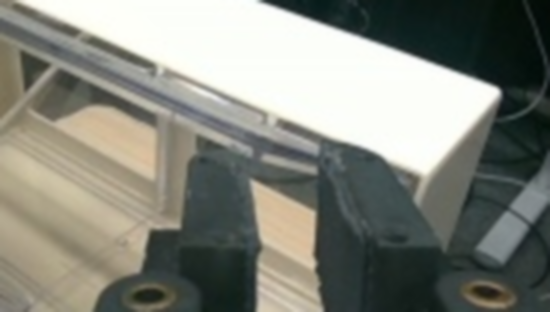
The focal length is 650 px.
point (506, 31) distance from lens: 63.9in
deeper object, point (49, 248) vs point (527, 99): point (527, 99)
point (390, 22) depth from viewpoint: 73.2in
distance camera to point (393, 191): 3.7in
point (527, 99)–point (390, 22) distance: 19.0in
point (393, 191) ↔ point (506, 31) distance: 65.1in
